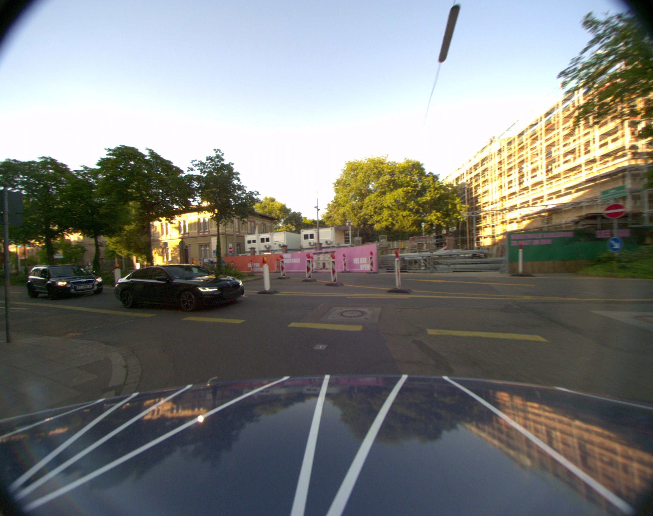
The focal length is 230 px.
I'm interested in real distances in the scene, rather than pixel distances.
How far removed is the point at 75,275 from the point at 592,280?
24.4 meters

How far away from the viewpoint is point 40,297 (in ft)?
41.1

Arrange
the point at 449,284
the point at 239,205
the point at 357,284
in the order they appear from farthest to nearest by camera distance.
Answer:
the point at 239,205
the point at 357,284
the point at 449,284

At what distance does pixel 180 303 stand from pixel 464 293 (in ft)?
30.5

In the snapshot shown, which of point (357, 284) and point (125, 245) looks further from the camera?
point (125, 245)

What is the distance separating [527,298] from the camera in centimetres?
673

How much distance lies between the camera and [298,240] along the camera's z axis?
3812 centimetres

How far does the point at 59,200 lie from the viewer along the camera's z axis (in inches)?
769

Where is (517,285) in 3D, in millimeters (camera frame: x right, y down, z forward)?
(7129, 944, 8619)

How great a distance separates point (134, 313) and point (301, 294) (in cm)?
569

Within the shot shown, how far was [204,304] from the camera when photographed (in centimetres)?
681

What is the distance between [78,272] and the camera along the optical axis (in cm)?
1278

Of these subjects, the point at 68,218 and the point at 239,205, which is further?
the point at 68,218

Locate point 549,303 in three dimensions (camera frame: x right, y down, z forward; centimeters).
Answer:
(586, 114, 605)

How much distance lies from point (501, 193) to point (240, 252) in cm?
4658

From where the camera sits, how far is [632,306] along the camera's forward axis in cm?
543

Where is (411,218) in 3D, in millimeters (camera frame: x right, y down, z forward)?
(14183, -7209, 38947)

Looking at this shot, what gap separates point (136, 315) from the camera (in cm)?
742

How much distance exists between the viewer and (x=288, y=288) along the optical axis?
11.3m

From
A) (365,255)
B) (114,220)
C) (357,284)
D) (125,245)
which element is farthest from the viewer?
(125,245)

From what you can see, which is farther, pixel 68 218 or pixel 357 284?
pixel 68 218

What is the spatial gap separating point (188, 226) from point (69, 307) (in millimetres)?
32596

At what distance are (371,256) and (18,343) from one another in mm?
15034
